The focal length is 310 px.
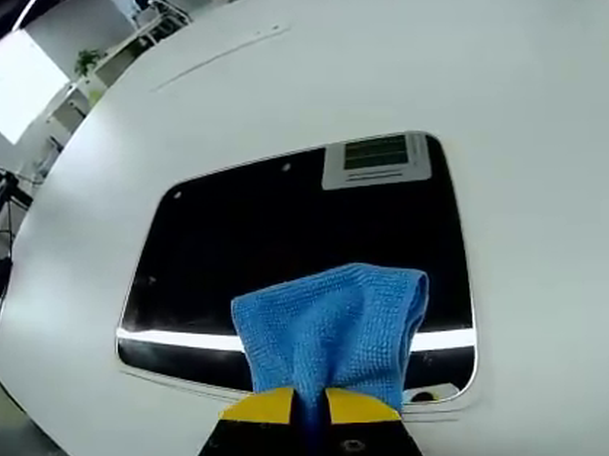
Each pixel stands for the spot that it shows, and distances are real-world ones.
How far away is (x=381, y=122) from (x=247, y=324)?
0.170m

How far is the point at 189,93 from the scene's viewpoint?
386mm

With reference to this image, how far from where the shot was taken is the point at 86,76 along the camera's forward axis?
309.5 centimetres

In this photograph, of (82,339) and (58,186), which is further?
(58,186)

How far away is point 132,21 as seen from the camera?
3.552 metres

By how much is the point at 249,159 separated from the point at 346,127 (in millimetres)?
81

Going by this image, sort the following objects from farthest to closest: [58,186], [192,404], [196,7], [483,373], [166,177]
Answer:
[196,7], [58,186], [166,177], [192,404], [483,373]

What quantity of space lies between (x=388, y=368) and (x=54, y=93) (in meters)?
6.247

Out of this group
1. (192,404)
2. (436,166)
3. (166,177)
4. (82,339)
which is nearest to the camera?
(192,404)

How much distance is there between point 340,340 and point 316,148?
0.146 metres

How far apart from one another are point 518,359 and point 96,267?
0.341 m

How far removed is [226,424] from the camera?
76 millimetres

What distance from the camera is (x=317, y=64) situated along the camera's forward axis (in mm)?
296

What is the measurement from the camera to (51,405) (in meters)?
0.185

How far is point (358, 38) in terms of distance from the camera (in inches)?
12.05

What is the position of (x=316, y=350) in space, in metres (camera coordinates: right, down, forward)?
(0.004, 0.045, 0.106)

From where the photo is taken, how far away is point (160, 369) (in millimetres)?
165

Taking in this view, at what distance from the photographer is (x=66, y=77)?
3691 millimetres

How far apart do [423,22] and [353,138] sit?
0.231 m

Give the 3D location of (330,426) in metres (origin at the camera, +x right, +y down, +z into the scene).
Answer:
(0.008, 0.058, 0.076)

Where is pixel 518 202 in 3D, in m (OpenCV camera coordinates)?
(0.123, -0.017, 0.146)

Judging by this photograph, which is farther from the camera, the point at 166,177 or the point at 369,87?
the point at 166,177

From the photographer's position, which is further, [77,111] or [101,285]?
[77,111]
